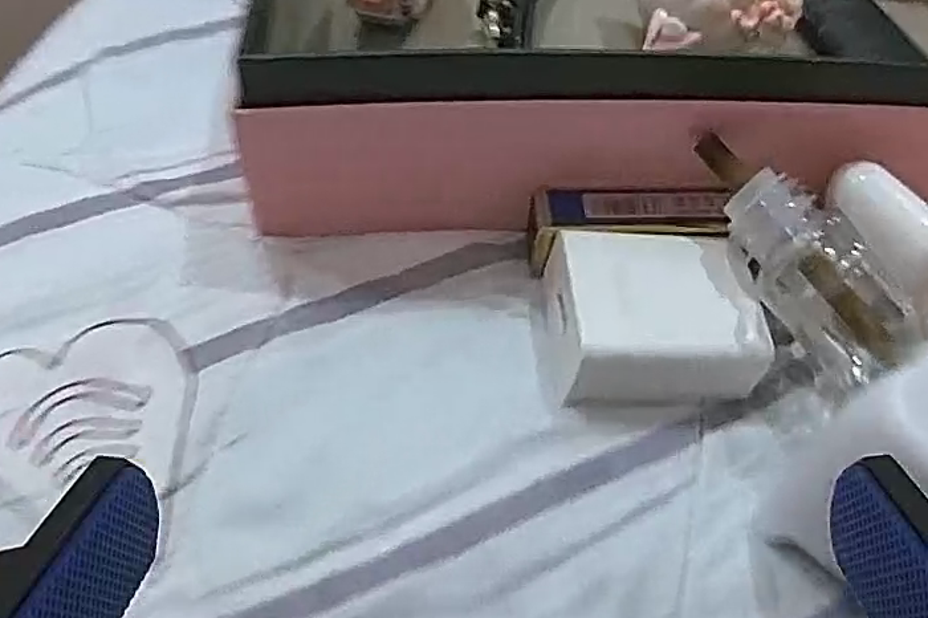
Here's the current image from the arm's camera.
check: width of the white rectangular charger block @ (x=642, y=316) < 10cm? yep
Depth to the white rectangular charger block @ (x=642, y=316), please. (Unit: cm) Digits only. 18.5
